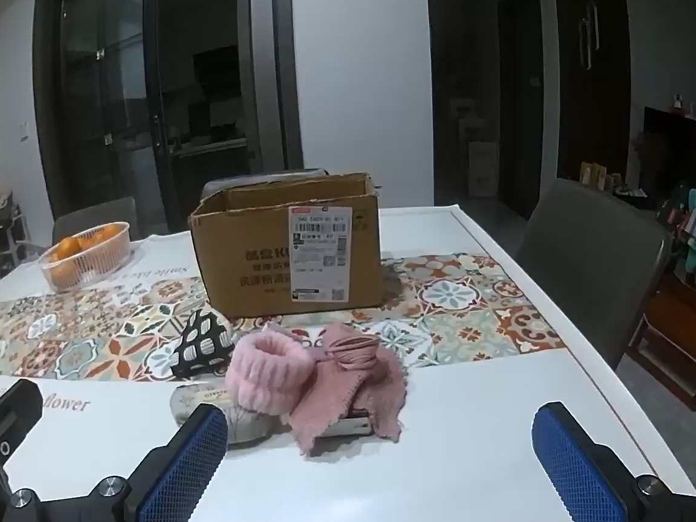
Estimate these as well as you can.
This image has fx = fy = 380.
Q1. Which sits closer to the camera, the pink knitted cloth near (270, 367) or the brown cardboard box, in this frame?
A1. the pink knitted cloth

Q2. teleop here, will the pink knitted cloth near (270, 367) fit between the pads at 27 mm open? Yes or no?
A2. no

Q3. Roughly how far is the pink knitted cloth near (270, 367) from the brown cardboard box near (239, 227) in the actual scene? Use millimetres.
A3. 207 mm

